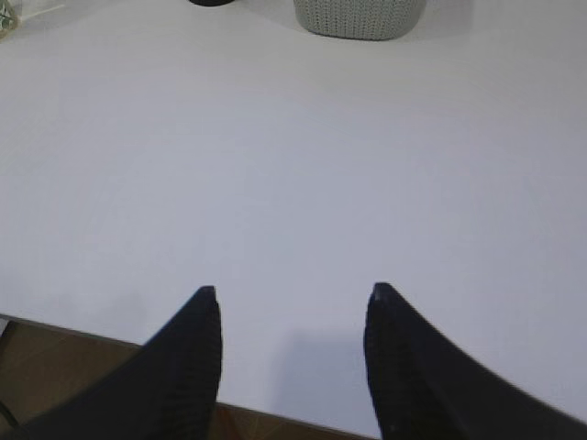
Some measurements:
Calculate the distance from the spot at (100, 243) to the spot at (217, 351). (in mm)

298 mm

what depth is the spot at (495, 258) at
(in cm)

35.6 cm

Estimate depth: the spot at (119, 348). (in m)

0.331 m

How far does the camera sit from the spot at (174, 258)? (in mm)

365 mm

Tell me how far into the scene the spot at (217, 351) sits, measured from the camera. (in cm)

11.3 cm

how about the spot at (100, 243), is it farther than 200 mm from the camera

yes

